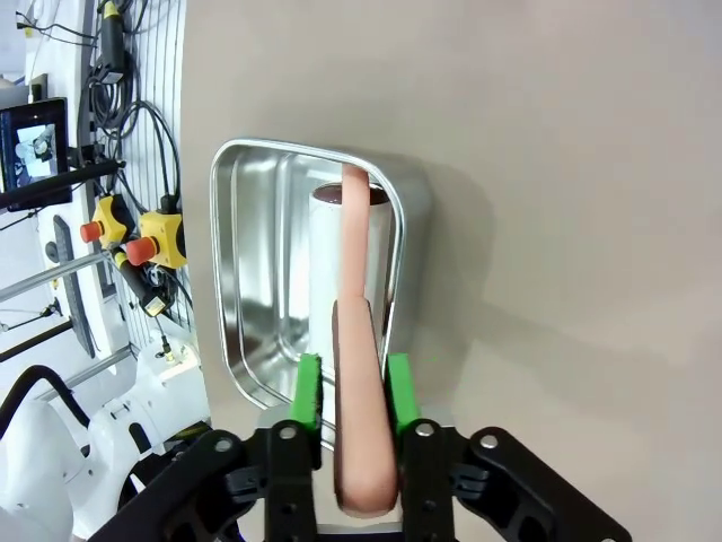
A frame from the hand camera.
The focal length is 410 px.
nearer item, the pan at [254, 260] vs the handle at [363, 442] = handle
deeper object, pixel [376, 350] vs pixel [421, 367] = pixel [421, 367]
measured depth of pixel [15, 177] (centimetres) = 65.1
pixel [582, 23] depth (centimetres) = 14.5
